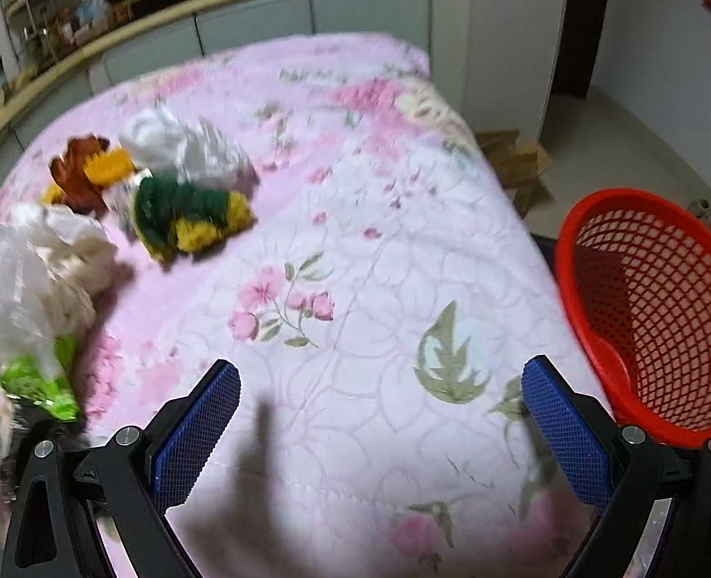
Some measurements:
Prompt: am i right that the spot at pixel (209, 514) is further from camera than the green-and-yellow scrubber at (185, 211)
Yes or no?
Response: no

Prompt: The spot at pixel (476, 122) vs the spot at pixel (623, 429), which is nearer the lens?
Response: spot at pixel (623, 429)

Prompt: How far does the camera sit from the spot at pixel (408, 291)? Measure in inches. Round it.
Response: 6

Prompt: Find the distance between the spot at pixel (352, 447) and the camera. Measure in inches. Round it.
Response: 5

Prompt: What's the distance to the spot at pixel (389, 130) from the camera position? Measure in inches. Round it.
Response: 9

